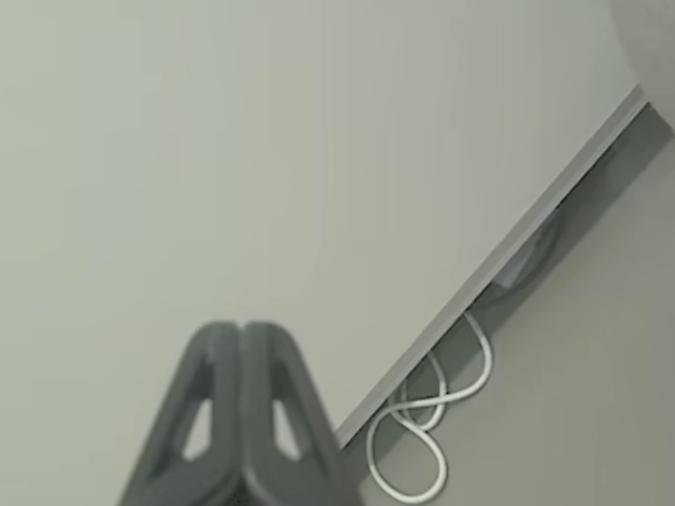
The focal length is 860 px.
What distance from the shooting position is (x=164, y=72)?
0.70 m

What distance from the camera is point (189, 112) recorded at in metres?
0.72

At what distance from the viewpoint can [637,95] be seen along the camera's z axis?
2.575ft

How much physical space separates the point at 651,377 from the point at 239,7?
44.6 cm

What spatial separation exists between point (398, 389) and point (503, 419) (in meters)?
0.17

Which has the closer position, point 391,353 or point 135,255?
point 135,255

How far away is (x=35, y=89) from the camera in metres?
0.68

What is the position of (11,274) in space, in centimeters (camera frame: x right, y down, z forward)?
(-29.6, 1.9, 74.9)

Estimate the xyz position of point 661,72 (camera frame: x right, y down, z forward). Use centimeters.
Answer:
(14.3, -8.0, 39.9)

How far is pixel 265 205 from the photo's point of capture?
0.77 meters

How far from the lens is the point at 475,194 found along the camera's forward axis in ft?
2.64

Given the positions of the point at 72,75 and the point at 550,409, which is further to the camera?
the point at 550,409

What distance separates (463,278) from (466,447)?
167 mm

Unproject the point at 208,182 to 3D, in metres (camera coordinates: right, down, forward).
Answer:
(-0.115, -0.063, 0.748)

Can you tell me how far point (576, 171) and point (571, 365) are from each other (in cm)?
17.7

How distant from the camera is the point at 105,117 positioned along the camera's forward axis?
0.71m

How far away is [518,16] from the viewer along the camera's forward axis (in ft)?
2.42

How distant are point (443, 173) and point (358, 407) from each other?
26.0cm

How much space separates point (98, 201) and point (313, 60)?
220 millimetres

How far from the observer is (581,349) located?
79.2cm
